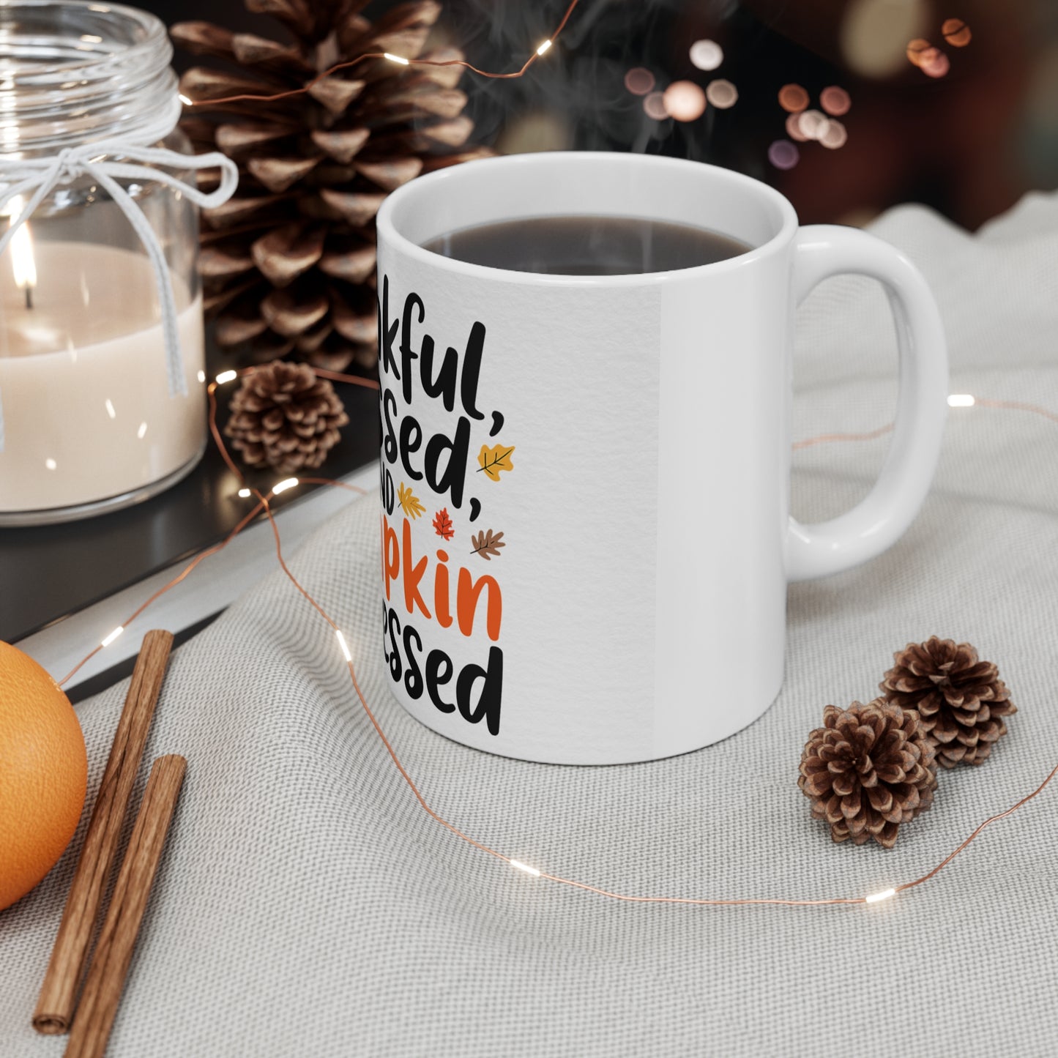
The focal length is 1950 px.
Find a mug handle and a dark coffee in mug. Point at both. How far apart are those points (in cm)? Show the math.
Mug handle: at (910, 408), depth ≈ 39.9 cm
Dark coffee in mug: at (585, 244), depth ≈ 39.9 cm
Difference across the image ≈ 7.4 cm
Depth difference = 39.9 - 39.9 = 0.0 cm
Total distance = √(difference across the image² + depth difference²) = √(7.4² + 0.0²) = 7.4 cm
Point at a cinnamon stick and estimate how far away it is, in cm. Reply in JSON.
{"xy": [102, 839], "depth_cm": 35.8}
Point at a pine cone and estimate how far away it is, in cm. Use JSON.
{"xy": [867, 772], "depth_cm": 36.3}
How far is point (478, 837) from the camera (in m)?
0.373
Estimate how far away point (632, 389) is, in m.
0.351
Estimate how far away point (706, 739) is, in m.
0.388
